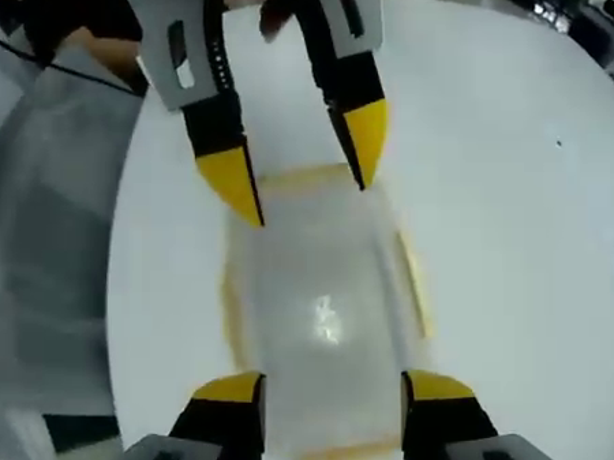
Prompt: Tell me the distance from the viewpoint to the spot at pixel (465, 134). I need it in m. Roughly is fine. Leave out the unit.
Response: 0.29

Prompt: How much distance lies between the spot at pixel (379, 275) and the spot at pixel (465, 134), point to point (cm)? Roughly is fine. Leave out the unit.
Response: 20

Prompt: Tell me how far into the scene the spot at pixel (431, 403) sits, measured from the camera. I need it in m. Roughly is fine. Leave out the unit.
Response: 0.07

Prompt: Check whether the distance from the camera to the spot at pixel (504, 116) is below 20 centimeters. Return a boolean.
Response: False

